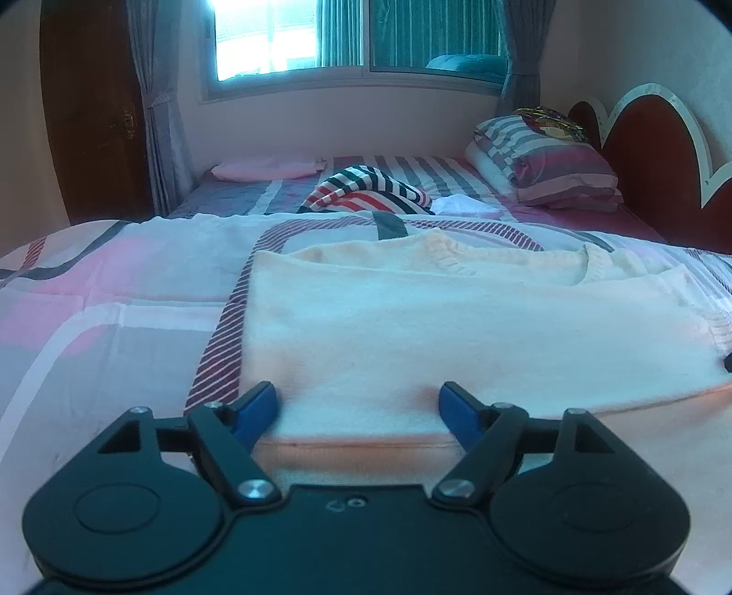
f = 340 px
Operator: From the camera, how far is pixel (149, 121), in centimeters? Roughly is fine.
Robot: Close to 128 cm.
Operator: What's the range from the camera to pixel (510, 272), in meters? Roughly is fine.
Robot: I'd estimate 0.24 m.
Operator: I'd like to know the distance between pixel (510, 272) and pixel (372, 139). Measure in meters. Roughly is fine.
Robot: 1.56 m or so.
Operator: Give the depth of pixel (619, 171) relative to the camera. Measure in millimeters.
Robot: It's about 1103 mm away.
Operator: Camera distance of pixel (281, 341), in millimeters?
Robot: It's roughly 179 mm from the lens.
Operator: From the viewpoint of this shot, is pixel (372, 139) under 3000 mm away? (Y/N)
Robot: Y
